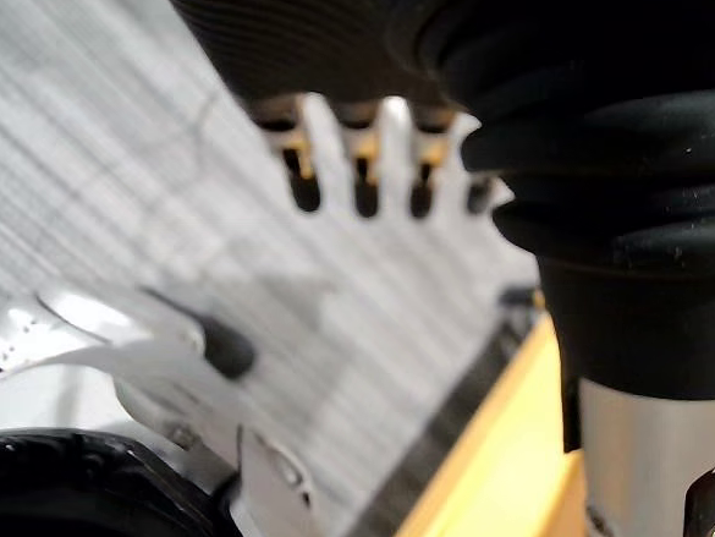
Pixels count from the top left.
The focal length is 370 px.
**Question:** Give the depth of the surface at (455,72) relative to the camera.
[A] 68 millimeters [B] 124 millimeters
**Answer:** [A]

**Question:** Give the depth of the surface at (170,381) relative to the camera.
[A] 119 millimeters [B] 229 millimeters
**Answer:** [B]

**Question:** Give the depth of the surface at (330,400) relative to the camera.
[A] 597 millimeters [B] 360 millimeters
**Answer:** [A]

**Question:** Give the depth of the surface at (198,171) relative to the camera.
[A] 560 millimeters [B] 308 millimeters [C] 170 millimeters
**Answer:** [A]

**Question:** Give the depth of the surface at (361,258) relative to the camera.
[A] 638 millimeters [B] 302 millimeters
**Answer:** [A]

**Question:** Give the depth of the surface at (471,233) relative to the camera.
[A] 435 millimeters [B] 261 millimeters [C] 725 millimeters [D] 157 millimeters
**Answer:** [C]

